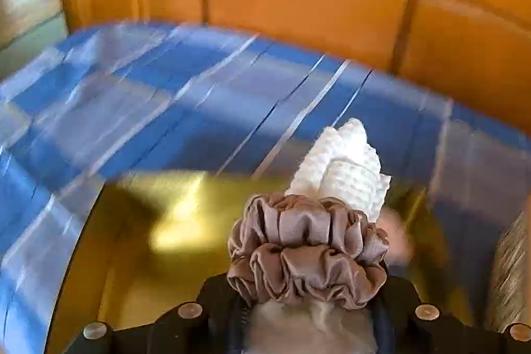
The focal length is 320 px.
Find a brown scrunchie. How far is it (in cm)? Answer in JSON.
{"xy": [293, 249], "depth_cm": 9.2}
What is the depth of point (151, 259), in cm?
24.8
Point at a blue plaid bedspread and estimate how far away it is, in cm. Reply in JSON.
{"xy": [112, 102], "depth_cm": 39.6}
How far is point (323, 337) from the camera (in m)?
0.086
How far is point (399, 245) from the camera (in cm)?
23.8
